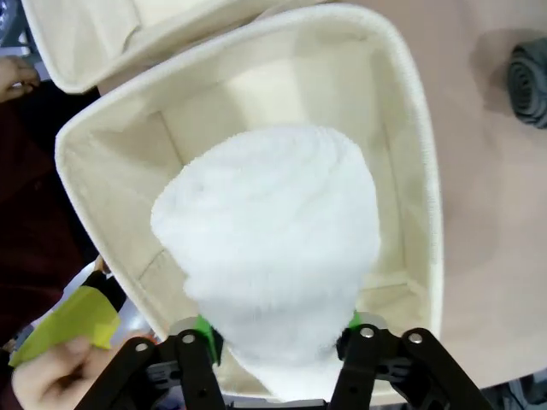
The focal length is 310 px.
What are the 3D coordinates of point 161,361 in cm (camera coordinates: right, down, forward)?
(-3.8, 5.2, 9.2)

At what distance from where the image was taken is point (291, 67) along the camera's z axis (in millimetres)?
239

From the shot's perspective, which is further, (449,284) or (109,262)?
(449,284)

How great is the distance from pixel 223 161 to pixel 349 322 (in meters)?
0.077

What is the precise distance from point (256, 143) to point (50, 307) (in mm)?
538

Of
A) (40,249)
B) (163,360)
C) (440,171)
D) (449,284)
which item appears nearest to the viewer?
(163,360)

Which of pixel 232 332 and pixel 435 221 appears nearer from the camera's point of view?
pixel 232 332

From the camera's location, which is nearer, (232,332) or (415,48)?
(232,332)

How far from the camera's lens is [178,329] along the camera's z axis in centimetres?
11.1

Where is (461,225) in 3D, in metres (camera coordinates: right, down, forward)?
(0.193, 0.016, 0.276)

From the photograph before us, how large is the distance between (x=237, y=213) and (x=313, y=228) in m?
0.025

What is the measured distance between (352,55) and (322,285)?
0.657 ft

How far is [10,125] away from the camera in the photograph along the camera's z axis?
343 millimetres

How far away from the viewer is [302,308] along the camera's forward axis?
106mm

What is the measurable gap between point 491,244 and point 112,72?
0.376m

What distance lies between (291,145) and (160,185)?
19.7 cm

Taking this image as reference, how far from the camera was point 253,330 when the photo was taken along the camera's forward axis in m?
0.111

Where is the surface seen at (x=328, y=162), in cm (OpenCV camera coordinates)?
(1.9, -1.6, 10.0)

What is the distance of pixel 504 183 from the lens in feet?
0.797

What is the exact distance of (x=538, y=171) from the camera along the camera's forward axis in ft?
0.743

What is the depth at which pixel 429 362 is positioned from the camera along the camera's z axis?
84mm

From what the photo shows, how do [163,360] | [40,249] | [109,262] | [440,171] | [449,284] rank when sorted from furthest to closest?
[40,249]
[449,284]
[440,171]
[109,262]
[163,360]

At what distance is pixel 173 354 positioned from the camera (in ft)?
0.317
